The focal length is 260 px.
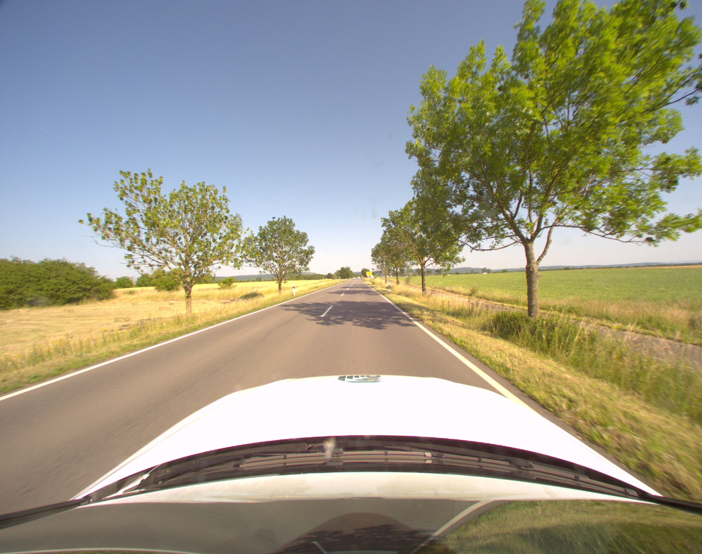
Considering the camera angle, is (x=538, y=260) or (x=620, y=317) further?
(x=620, y=317)

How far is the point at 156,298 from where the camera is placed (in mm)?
41397

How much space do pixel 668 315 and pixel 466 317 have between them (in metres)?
6.95

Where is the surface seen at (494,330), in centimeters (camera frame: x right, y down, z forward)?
(439, 172, 832)

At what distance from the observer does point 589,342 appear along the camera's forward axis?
5.98 metres

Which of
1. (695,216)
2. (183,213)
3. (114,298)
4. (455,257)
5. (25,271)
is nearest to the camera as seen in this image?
(695,216)

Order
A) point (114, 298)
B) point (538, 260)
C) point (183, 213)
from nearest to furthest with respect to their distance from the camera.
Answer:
point (538, 260)
point (183, 213)
point (114, 298)

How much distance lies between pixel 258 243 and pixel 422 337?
25.4m

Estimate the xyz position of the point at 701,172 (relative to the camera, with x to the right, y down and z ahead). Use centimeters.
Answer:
(962, -283, 732)

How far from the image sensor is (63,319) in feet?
77.0

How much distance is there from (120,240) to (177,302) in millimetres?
30179

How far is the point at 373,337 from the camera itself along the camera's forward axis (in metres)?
6.61

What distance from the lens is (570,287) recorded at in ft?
97.7

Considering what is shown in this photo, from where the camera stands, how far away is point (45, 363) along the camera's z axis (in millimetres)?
4987

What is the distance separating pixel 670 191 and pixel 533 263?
4640mm

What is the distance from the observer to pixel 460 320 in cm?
1022

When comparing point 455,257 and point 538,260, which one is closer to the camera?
point 538,260

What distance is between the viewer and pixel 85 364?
15.9ft

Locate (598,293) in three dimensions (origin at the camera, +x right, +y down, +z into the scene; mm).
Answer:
(20577, 1526, 22300)

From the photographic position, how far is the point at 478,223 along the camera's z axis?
8.98m

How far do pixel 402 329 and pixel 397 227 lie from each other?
1408 centimetres

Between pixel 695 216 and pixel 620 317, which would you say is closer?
pixel 695 216

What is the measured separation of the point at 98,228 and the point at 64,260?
42018 millimetres
